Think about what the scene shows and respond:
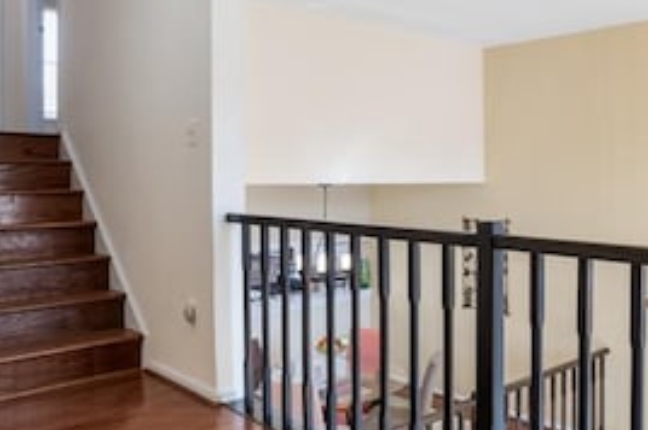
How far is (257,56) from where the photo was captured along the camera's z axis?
191 inches

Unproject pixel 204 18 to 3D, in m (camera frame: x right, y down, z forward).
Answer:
(-0.52, -0.90, 3.15)

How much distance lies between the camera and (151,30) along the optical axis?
3.64m

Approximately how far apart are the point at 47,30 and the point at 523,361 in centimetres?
494

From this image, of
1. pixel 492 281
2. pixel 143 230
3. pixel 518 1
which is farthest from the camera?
pixel 518 1

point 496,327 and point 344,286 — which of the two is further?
point 344,286

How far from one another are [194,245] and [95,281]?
3.77 feet

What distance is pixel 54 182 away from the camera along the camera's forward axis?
461 cm

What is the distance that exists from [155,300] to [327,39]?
2473 mm

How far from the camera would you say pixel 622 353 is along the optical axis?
5.32 metres

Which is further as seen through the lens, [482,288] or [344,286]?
[344,286]

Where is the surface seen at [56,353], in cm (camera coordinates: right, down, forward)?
(-127, 67, 359)

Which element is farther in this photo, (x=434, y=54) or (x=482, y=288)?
(x=434, y=54)

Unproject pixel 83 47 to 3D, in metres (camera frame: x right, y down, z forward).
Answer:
(-1.45, -1.05, 4.44)

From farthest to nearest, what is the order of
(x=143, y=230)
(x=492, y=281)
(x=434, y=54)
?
1. (x=434, y=54)
2. (x=143, y=230)
3. (x=492, y=281)

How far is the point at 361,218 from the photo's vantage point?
721cm

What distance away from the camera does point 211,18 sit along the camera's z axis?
3101 mm

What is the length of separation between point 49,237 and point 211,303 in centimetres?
151

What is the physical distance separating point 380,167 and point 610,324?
2367 mm

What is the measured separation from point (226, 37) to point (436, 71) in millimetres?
3229

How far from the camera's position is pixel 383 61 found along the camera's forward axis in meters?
5.55

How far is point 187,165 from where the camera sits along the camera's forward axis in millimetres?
3327

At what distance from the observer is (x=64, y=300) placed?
12.9 ft
